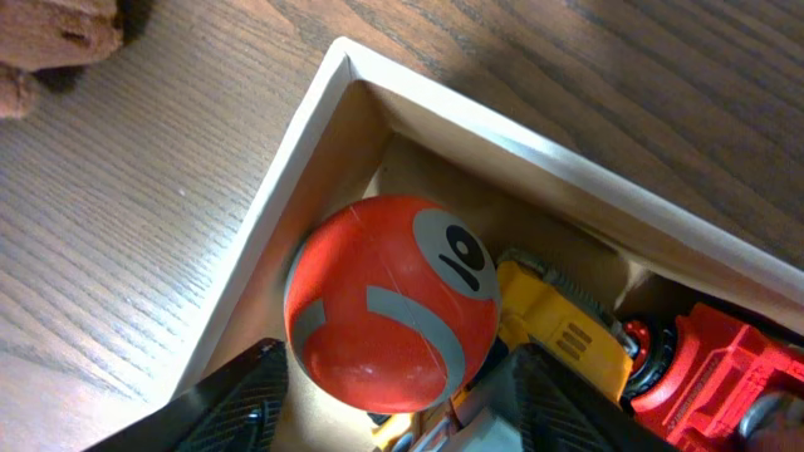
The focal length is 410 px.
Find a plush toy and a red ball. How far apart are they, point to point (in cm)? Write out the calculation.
Plush toy: pixel (59, 33), depth ≈ 14.2 cm
Red ball: pixel (392, 293), depth ≈ 9.4 cm
Offset in the image plane ≈ 14.4 cm
Depth offset = 14.2 − 9.4 = 4.8 cm
Straight-line distance = √(offset in the image plane² + depth offset²) = √(14.4² + 4.8²) = 15.2 cm
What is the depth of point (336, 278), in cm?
9.7
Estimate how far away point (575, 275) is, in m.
0.169
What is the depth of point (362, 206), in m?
0.107
